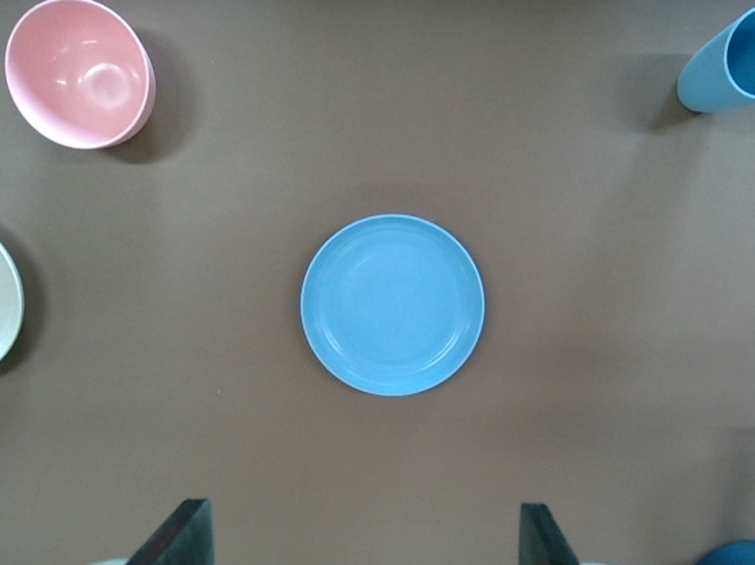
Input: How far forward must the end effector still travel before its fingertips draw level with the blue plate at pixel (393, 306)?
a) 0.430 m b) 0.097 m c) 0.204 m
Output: a
